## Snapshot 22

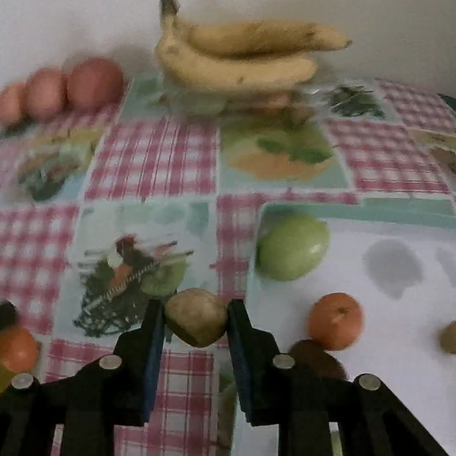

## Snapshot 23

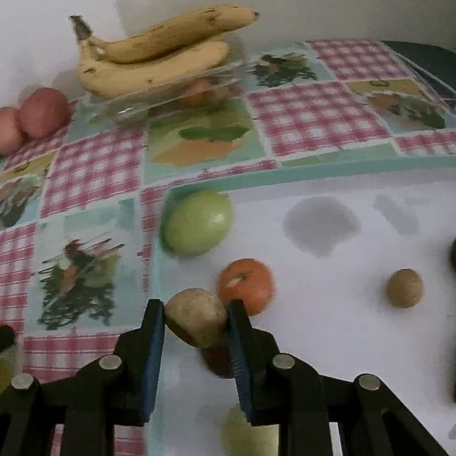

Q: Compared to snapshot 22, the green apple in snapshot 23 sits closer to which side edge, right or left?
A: left
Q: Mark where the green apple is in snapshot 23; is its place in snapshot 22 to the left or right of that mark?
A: right
